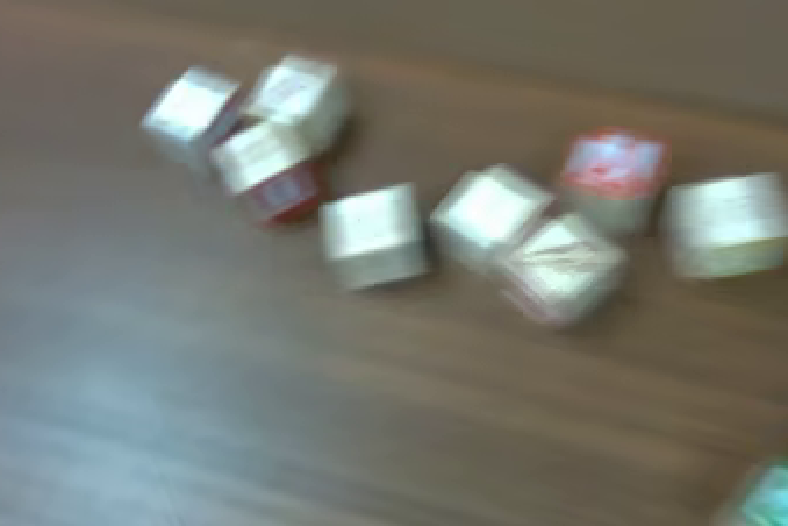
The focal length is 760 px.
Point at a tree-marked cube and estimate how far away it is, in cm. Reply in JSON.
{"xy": [617, 159], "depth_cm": 29.8}
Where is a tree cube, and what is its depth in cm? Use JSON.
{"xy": [731, 222], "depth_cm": 28.5}
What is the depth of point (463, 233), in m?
0.30
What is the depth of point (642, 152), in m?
0.30
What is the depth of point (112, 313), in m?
0.33
